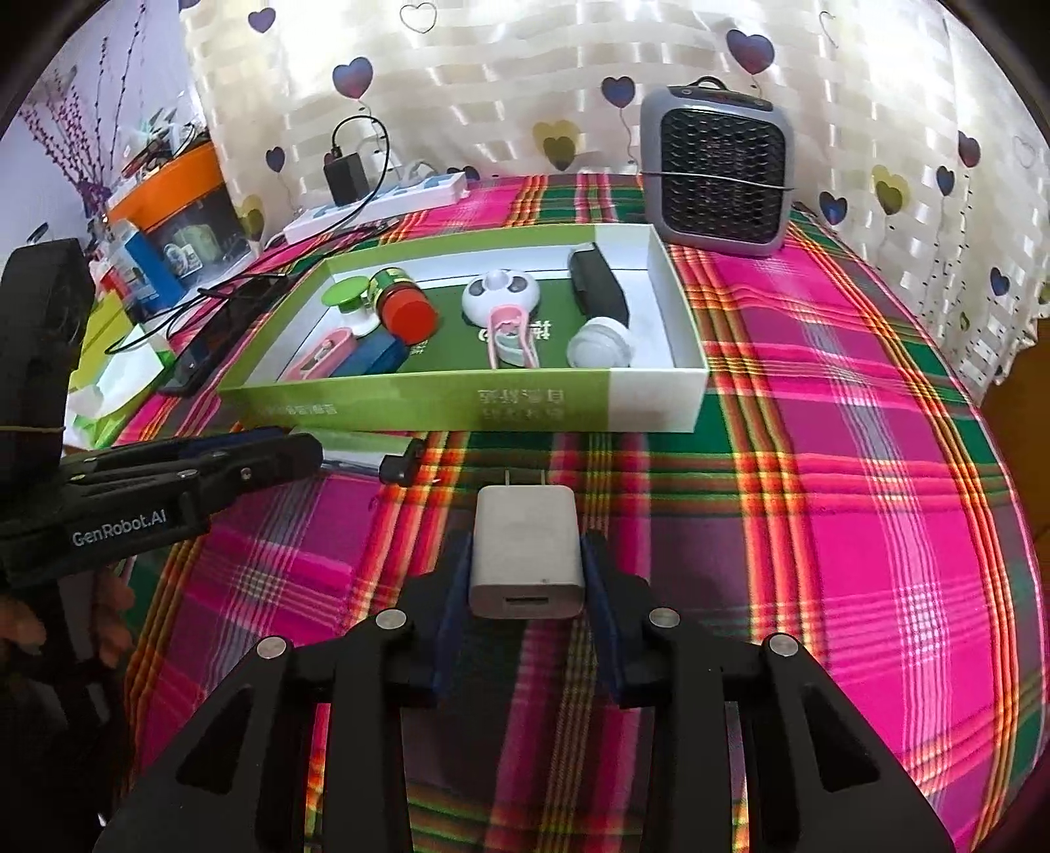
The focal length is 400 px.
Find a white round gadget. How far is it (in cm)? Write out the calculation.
Location: (497, 289)
Edges: (462, 308), (537, 282)
Span in the image = √((537 - 462)² + (308 - 282)²) = 79 px
Physical span ≈ 4.5 cm
Distance = focal length · physical span / span in the image = 400 · 4.5 / 79 = 22.8 cm
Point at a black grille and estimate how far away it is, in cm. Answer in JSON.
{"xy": [697, 140], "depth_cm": 20.0}
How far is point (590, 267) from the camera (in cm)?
20.5
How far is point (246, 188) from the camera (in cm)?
39.6
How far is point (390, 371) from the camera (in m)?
0.204
